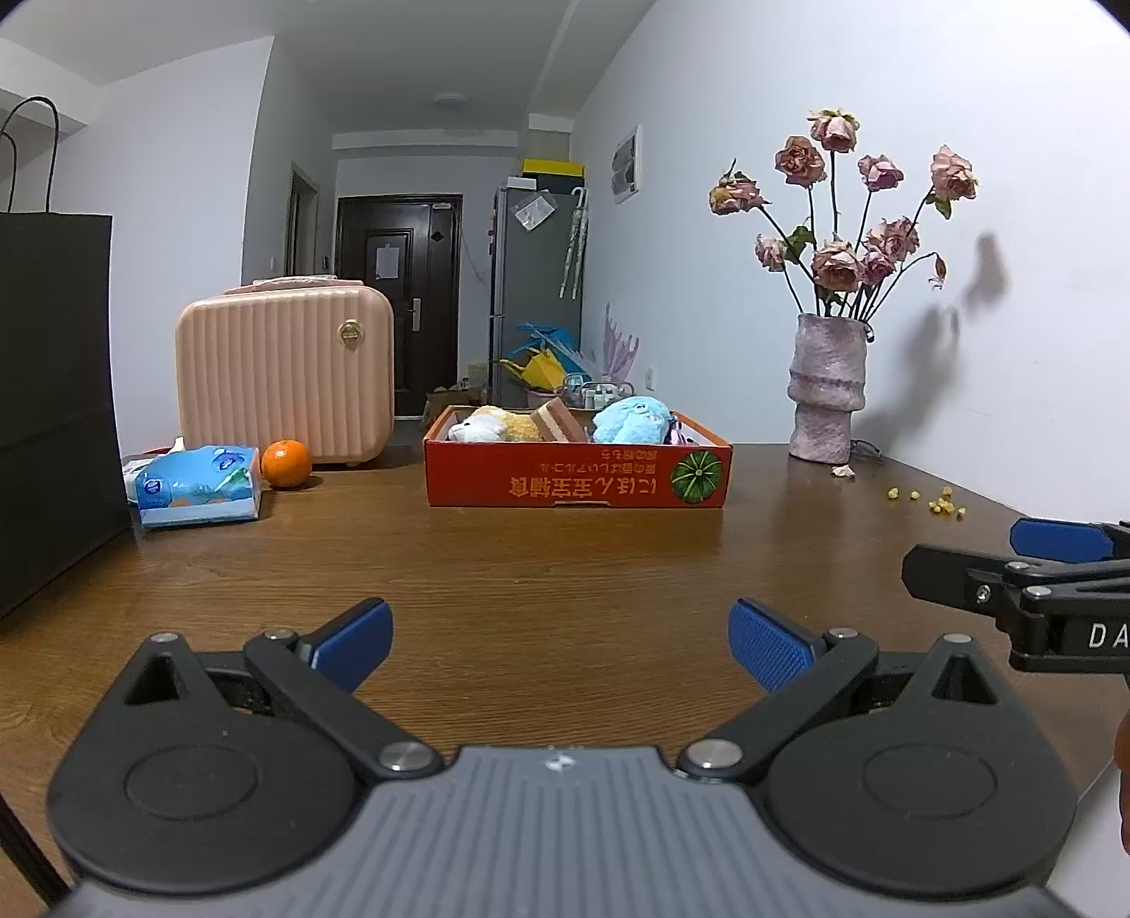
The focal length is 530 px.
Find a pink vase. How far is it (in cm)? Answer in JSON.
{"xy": [830, 361], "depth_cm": 74.5}
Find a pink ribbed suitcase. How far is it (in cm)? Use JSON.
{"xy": [284, 358], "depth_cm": 59.3}
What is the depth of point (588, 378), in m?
2.657
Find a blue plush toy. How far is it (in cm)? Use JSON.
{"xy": [637, 419], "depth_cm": 57.6}
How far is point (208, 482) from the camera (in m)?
0.440
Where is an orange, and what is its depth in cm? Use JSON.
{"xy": [288, 463], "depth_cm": 56.1}
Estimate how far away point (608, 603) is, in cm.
37.0
